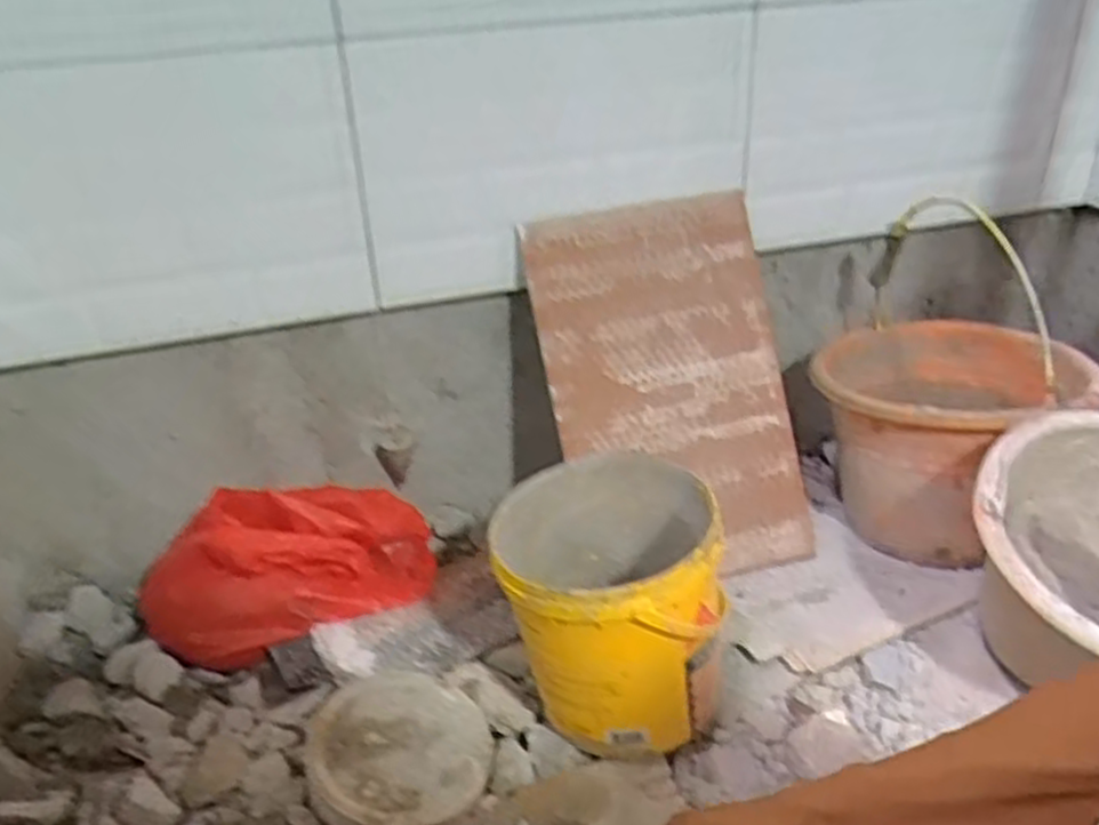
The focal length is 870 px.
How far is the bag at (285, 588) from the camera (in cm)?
86.1
